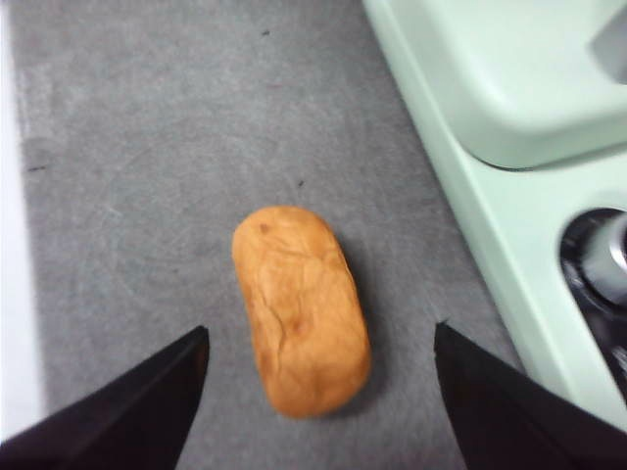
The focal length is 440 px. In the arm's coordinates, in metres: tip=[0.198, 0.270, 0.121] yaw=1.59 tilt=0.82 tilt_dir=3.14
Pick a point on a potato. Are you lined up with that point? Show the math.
Potato: at (301, 309)
Where the gripper would land if it went straight down: (318, 367)
Gap right in the image ~ -0.008 m
Gap up in the image ~ 0.022 m
Image right, in the arm's axes = (cos(yaw), sin(yaw)) = (cos(1.59), sin(1.59)) = (-0.019, 1.000)
Image up, in the arm's axes = (-sin(yaw), cos(yaw)) = (-1.000, -0.019)
Move = gap right * image right + gap up * image up = -0.008 * (-0.019, 1.000) + 0.022 * (-1.000, -0.019) = (-0.022, -0.008) m
New position = tip + move = (0.198, 0.270) + (-0.022, -0.008) = (0.176, 0.262) m
Length of the move = sqrt((-0.022)**2 + (-0.008)**2) = 0.023 m
Lined up (within 0.02 m)? 0.023 >= 0.02, so no
